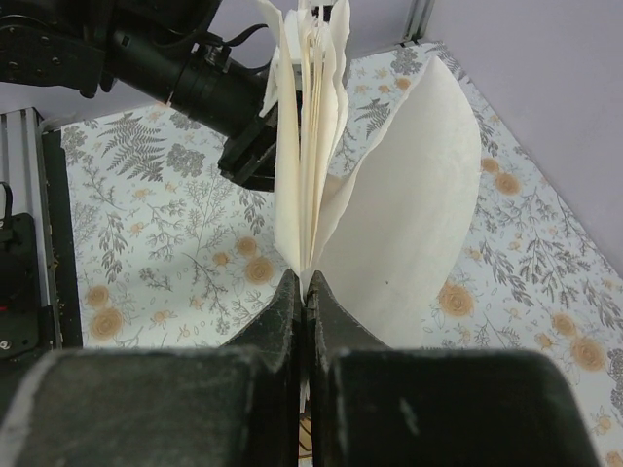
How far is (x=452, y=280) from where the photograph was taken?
51.8 centimetres

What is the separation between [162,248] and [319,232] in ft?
1.480

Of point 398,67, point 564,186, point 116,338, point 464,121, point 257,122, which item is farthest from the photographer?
point 398,67

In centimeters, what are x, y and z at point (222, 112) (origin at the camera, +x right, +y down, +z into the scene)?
(-6.6, -9.3, 28.9)

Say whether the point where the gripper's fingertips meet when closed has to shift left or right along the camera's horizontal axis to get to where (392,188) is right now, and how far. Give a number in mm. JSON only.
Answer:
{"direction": "right", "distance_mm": 36}

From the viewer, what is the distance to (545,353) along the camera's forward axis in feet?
1.564

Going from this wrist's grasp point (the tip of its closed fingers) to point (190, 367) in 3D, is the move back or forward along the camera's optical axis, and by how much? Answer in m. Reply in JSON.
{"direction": "back", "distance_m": 0.116}

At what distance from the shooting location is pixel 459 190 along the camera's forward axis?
155 mm

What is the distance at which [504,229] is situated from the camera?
21.91 inches

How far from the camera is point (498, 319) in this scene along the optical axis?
0.495 metres

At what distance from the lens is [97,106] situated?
665mm

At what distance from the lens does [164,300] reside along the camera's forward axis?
493 mm

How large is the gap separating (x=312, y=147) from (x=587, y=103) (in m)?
0.561

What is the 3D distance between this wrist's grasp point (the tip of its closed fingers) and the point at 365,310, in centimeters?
2.9

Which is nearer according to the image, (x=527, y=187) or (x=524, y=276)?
(x=524, y=276)

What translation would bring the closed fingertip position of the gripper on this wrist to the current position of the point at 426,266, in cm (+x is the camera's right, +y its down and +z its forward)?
(5.1, -0.5, 0.9)

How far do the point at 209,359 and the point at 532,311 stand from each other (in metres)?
0.565

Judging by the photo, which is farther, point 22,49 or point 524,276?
point 524,276

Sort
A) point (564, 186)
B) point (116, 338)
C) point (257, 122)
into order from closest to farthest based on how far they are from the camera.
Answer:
point (257, 122), point (116, 338), point (564, 186)

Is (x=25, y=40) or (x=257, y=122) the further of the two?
(x=257, y=122)

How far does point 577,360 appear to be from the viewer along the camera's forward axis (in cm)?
47.4

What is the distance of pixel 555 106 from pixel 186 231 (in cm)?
56.6

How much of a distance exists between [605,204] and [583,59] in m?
0.197

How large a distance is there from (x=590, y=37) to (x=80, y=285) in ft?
2.399

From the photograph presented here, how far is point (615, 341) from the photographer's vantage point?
486 millimetres

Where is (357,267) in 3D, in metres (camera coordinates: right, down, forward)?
(0.019, 0.013, 0.153)

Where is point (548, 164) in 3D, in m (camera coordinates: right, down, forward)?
(0.375, -0.110, 0.594)
